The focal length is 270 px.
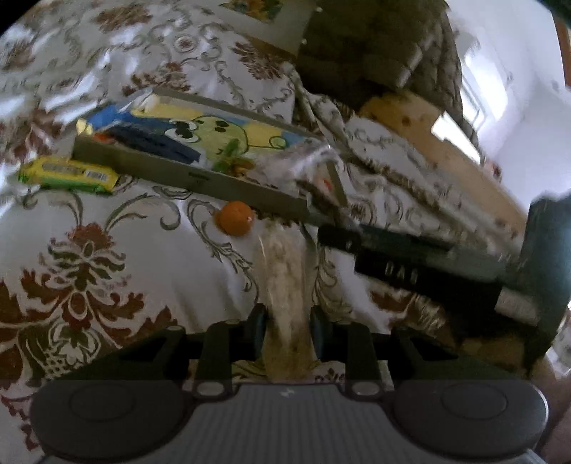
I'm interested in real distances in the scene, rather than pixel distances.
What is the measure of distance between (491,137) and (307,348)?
2915mm

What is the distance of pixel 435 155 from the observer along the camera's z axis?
20.68 inches

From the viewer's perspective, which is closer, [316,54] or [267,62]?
[267,62]

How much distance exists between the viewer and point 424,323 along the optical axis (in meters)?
0.281

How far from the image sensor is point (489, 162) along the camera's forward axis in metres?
2.177

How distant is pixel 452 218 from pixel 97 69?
2.256ft

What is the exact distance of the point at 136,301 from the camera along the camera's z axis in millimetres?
170

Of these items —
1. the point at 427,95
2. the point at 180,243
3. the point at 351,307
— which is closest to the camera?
the point at 180,243

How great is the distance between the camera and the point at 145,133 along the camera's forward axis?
0.276 metres

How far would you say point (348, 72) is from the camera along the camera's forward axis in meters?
0.660

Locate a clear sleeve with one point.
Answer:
(286, 271)

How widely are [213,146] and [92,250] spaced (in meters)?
0.262

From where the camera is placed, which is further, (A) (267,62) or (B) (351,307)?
(A) (267,62)

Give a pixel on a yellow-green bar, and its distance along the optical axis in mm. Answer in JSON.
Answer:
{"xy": [68, 175], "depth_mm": 184}

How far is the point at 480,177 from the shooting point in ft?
1.417

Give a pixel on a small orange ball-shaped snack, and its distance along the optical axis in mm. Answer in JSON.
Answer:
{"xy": [234, 217], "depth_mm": 256}

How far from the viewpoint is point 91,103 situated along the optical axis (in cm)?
27.7

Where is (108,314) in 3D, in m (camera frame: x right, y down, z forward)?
(-0.128, 0.047, 0.151)

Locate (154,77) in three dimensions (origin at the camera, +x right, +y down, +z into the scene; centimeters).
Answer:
(-27.0, -34.3, 40.0)

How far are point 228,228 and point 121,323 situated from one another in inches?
5.49
